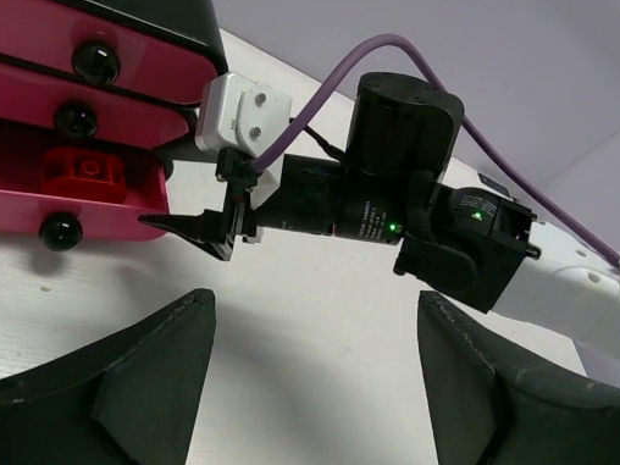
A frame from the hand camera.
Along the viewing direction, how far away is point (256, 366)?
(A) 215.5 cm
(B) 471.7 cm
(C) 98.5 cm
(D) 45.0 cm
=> (D)
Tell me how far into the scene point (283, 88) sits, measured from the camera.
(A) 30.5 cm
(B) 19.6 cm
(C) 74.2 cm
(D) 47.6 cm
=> (C)
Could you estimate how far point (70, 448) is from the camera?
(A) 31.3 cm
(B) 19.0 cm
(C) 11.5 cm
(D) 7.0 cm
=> (D)
